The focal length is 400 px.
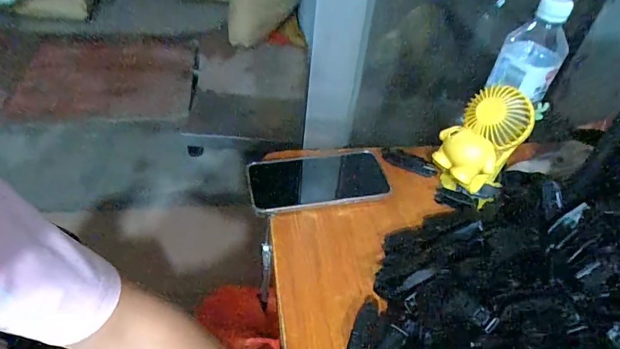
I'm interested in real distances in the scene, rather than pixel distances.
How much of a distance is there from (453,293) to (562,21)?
0.33 meters

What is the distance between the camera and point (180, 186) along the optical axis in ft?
4.68

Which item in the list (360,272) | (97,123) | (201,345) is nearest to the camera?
(201,345)

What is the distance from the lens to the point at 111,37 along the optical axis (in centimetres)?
181.6

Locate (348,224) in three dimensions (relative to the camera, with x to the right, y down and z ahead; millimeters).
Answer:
(44, 57, 456)

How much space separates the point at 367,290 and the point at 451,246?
94 millimetres

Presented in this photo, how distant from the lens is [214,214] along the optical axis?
54.25 inches

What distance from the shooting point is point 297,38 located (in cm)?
188.1

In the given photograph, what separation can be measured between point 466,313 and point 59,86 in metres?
1.83

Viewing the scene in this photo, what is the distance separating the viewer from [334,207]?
0.47 m

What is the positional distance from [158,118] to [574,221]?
1577 mm

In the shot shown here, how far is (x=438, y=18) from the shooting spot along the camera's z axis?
57.4 centimetres

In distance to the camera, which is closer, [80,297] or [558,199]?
[80,297]

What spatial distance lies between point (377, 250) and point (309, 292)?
8.7 cm

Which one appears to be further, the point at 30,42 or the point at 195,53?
the point at 195,53

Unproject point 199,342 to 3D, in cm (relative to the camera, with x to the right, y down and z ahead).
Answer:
(-8.1, 12.3, 29.2)

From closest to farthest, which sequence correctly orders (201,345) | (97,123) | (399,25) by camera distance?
1. (201,345)
2. (399,25)
3. (97,123)

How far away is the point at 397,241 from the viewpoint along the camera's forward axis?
430 millimetres

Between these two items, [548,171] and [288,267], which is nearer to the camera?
[288,267]

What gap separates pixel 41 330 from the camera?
25.4cm

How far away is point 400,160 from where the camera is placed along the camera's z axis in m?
0.54

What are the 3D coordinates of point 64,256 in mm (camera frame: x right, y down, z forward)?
(-159, 53, 259)

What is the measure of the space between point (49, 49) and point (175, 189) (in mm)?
909
